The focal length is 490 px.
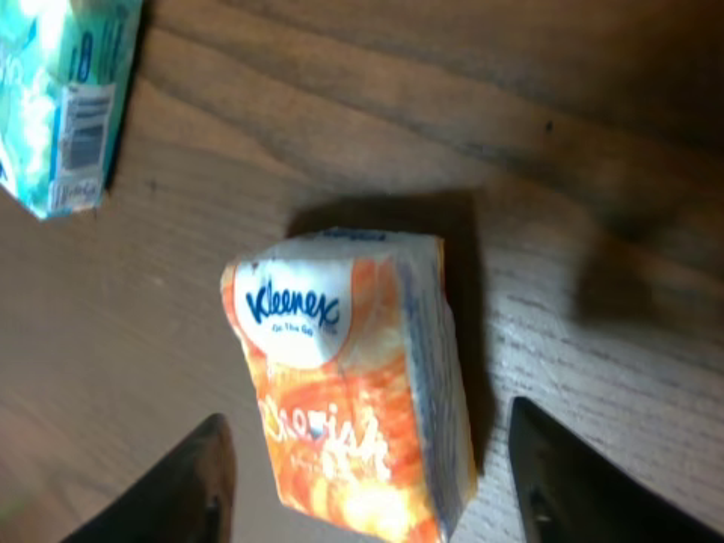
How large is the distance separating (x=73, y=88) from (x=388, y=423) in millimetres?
125

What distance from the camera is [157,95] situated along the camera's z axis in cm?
14.9

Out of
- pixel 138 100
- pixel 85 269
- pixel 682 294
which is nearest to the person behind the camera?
pixel 682 294

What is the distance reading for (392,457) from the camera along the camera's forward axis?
4.20 inches

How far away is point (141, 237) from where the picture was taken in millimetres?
174

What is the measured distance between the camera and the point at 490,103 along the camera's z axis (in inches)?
4.05

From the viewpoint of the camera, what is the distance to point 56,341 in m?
0.229

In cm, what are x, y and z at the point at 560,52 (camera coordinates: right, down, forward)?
(3.8, -4.2, 9.4)

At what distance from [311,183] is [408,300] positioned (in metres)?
0.049

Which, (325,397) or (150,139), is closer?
(325,397)

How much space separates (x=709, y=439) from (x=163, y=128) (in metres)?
0.164

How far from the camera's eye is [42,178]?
0.485ft

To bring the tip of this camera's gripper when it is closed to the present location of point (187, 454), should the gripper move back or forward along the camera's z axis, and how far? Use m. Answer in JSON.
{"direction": "back", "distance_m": 0.019}

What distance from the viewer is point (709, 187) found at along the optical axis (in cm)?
8.9

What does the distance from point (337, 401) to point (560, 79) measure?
8.1 centimetres

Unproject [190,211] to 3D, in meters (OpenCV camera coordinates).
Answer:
(-0.055, -0.019, 0.157)

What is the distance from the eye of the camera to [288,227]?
0.139 m

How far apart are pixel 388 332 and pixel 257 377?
0.040 m

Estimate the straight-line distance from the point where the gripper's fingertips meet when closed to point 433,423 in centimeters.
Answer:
2.1

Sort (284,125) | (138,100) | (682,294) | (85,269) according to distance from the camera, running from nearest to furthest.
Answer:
(682,294)
(284,125)
(138,100)
(85,269)

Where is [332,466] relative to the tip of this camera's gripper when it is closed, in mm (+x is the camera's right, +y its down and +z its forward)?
(-6, 12, 21)

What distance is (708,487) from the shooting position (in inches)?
4.13

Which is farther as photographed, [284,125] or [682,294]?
[284,125]

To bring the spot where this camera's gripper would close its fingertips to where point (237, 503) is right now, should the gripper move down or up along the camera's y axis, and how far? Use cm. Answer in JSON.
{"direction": "down", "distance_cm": 5.8}

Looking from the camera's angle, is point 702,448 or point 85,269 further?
point 85,269

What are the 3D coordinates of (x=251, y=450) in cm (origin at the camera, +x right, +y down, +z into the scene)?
(-4.1, 6.6, 17.9)

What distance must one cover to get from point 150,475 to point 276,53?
0.333ft
